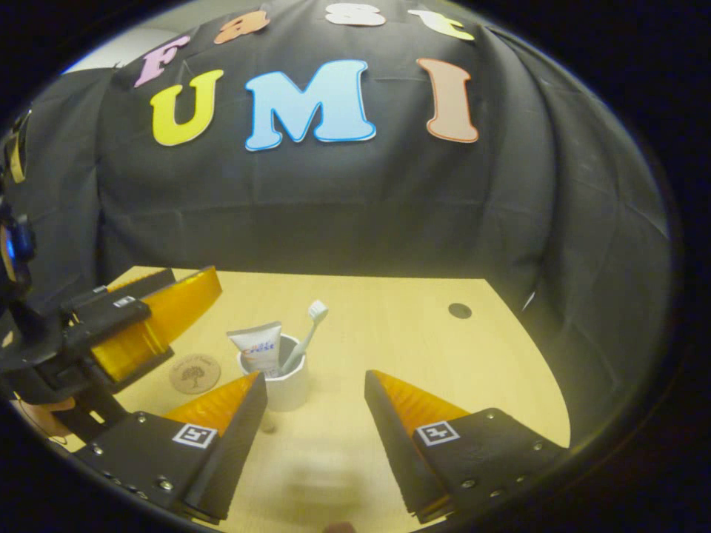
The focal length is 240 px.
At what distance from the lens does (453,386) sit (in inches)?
11.22

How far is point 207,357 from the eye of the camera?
11.72 inches

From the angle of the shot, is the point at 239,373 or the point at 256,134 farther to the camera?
the point at 256,134

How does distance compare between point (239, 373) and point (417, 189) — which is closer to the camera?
point (239, 373)

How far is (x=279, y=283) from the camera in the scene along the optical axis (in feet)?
1.776

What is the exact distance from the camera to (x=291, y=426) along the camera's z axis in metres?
0.218

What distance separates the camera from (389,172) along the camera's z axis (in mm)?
555

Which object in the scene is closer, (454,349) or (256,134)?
(454,349)

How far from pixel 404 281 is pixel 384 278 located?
0.049 metres

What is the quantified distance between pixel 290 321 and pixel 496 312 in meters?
0.438

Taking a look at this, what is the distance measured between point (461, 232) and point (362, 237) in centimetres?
28.5

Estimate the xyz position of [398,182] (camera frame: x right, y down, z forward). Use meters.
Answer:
(0.115, -0.241, 0.568)

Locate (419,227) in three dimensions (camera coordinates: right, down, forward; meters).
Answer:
(0.175, -0.118, 0.621)

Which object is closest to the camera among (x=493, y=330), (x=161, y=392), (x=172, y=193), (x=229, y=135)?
(x=161, y=392)

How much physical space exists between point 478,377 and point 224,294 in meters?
0.539

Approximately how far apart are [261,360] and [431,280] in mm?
482

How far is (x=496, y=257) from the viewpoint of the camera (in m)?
0.635

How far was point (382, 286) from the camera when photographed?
553 mm

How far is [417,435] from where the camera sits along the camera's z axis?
0.217ft

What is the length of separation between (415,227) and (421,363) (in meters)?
0.412

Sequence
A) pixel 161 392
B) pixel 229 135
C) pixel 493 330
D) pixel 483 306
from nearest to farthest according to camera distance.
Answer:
pixel 161 392 < pixel 493 330 < pixel 483 306 < pixel 229 135

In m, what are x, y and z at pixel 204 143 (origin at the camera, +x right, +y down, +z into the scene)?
(-0.447, -0.446, 0.535)

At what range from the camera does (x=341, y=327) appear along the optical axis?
1.346ft
